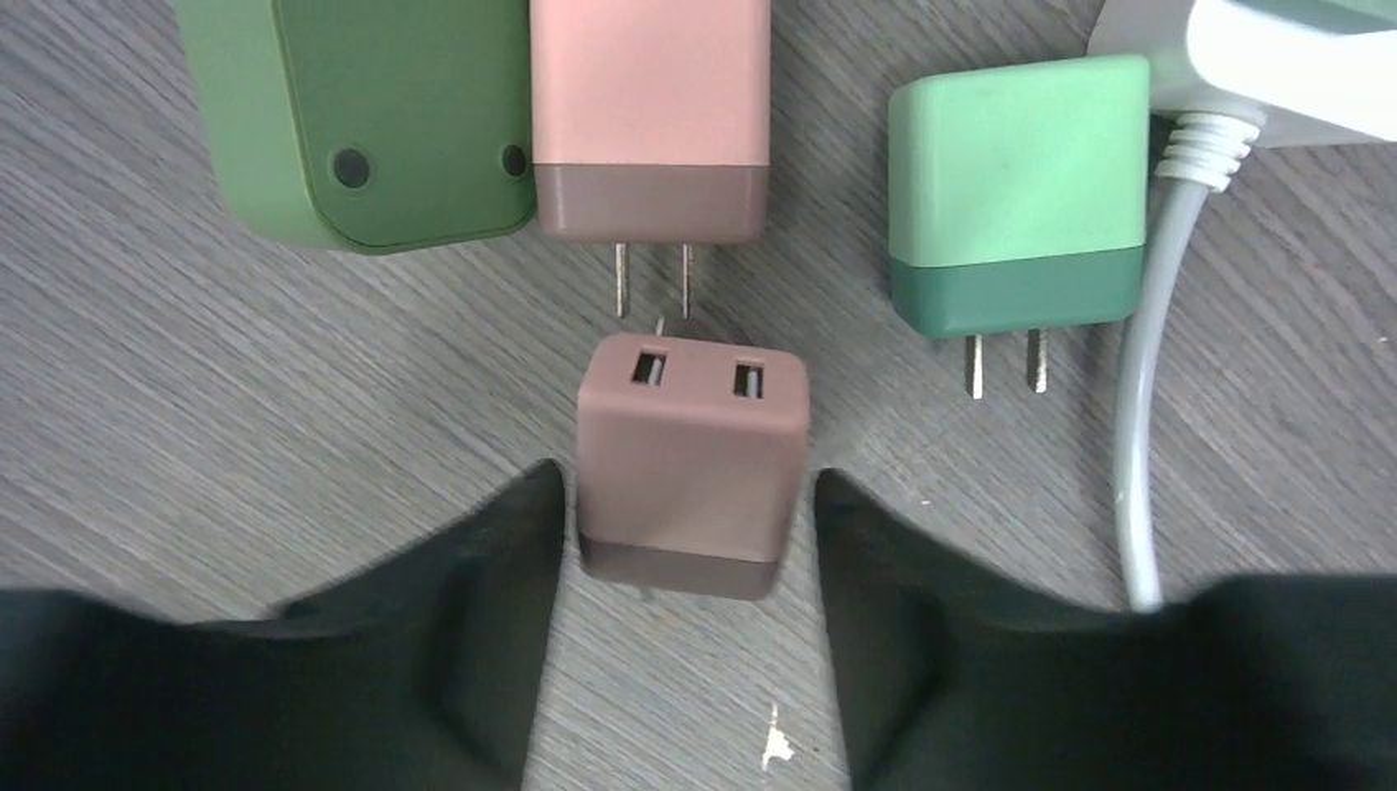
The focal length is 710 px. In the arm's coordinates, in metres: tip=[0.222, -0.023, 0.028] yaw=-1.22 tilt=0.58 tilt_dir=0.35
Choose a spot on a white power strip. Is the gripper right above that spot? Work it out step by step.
White power strip: at (1249, 65)
Where the gripper would land: (686, 485)
Gap right in the image ≈ 0.088 m
Gap up in the image ≈ 0.078 m
Image right, in the arm's axes = (cos(yaw), sin(yaw)) = (cos(-1.22), sin(-1.22)) = (0.344, -0.939)
Image up, in the arm's axes = (-sin(yaw), cos(yaw)) = (0.939, 0.344)
Move = gap right × image right + gap up × image up = 0.088 × (0.344, -0.939) + 0.078 × (0.939, 0.344) = (0.104, -0.056) m
Target = tip + move = (0.222, -0.023) + (0.104, -0.056) = (0.326, -0.079) m
Distance to move = √(0.104² + (-0.056)²) = 0.118 m
Lined up (within 0.02 m)? 0.118 ≥ 0.02, so no
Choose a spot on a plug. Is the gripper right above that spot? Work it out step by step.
Plug: at (653, 70)
Where the gripper would land: (686, 485)
Gap right in the image ≈ -0.005 m
Gap up in the image ≈ 0.079 m
Image right, in the arm's axes = (cos(yaw), sin(yaw)) = (cos(-1.22), sin(-1.22)) = (0.344, -0.939)
Image up, in the arm's axes = (-sin(yaw), cos(yaw)) = (0.939, 0.344)
Move = gap right × image right + gap up × image up = -0.005 × (0.344, -0.939) + 0.079 × (0.939, 0.344) = (0.072, 0.032) m
Target = tip + move = (0.222, -0.023) + (0.072, 0.032) = (0.294, 0.009) m
Distance to move = √(0.072² + 0.032²) = 0.079 m
Lined up (within 0.02 m)? 0.079 ≥ 0.02, so no
